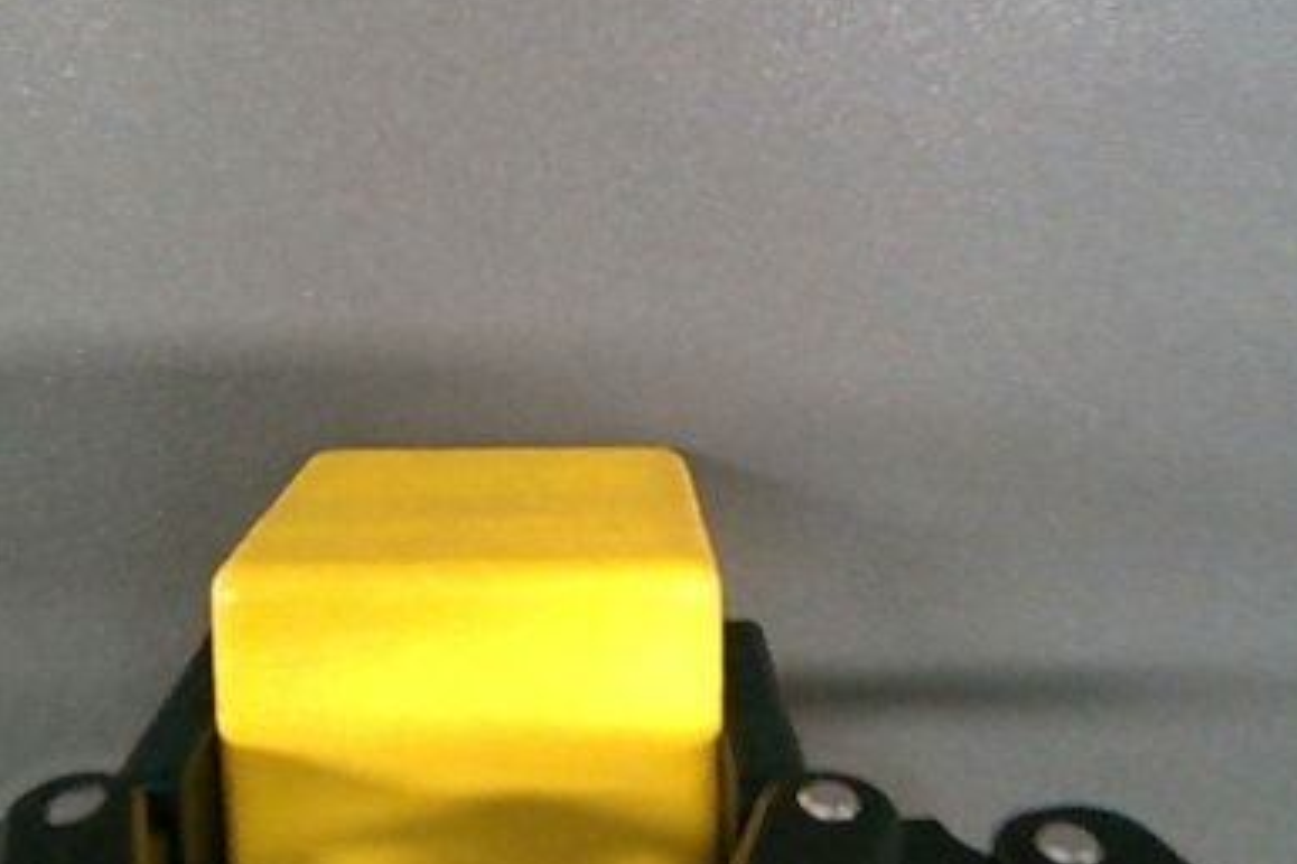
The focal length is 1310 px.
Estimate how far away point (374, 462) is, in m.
0.163
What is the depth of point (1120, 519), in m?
0.170
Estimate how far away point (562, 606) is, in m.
0.125
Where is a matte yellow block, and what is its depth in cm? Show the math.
Location: (462, 637)
Opposite edges: (223, 744), (714, 744)
Span in pixels = 714 − 223 = 491 px
Physical span ≈ 4.8 cm
Distance = focal length × physical span / span in pixels = 1310 × 4.8 / 491 = 12.8 cm
